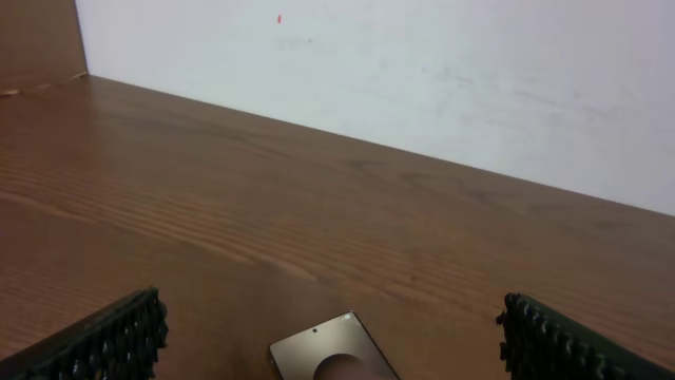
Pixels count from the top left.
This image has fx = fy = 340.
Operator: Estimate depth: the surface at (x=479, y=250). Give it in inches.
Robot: 16.2 in
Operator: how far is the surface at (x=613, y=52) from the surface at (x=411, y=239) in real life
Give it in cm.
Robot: 42.6 cm
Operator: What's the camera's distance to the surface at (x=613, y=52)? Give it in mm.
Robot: 504 mm
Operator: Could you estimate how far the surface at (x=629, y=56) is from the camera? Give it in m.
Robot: 0.503 m
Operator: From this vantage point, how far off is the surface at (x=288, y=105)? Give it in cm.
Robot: 61.1 cm
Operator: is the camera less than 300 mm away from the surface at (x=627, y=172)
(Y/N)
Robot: N
